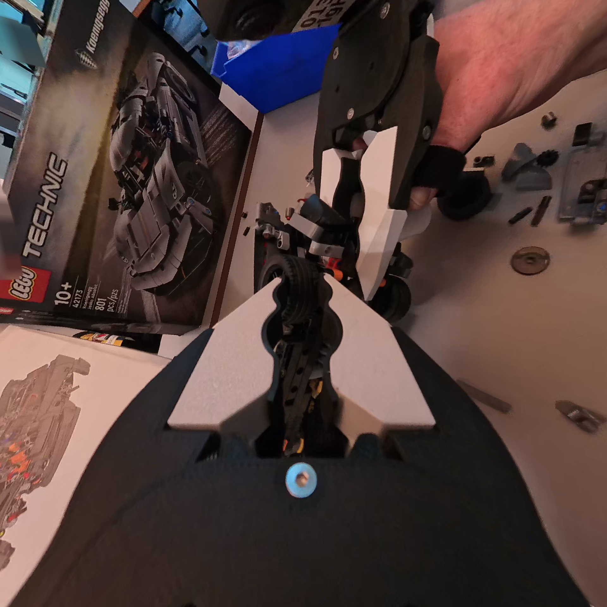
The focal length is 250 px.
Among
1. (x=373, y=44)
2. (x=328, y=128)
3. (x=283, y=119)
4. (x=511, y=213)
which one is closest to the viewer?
(x=373, y=44)

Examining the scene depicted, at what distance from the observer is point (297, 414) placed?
193 millimetres

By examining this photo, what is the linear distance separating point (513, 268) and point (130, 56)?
501 mm

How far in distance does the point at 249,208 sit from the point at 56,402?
36.4 cm

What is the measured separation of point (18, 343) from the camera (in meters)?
0.279

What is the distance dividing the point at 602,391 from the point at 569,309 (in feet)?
0.198

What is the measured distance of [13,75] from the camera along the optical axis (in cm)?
419.8

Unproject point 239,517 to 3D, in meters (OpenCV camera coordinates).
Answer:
(-0.011, 0.037, 0.044)

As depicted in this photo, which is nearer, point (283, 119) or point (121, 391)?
point (121, 391)

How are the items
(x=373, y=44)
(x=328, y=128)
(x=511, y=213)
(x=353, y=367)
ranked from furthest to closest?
(x=511, y=213)
(x=328, y=128)
(x=373, y=44)
(x=353, y=367)

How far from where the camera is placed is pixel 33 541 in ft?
0.605

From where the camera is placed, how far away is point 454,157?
14.1 centimetres

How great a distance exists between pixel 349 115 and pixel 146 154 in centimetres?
33.2

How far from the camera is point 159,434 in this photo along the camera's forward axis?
0.061 meters

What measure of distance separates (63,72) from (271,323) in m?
0.404

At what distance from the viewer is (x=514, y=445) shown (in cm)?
20.3

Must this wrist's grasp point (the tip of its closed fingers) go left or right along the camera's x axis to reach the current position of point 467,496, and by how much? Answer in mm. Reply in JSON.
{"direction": "right", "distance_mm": 32}

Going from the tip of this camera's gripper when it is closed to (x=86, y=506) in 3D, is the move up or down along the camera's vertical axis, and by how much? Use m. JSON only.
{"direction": "down", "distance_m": 0.054}

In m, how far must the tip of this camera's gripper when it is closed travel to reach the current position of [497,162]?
0.238

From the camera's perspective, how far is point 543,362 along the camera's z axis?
0.660 feet

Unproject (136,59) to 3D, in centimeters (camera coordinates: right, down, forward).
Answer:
(-21.5, -31.3, 32.7)

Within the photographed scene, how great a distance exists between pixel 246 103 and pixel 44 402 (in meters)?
0.581

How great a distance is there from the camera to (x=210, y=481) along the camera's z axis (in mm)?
49

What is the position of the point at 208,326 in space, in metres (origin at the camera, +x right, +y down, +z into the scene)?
(-0.171, 0.041, 0.460)

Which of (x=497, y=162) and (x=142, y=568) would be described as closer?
(x=142, y=568)

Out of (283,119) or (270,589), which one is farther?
(283,119)

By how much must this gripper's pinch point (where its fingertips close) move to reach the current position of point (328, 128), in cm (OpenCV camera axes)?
(1.7, -10.3, 2.1)
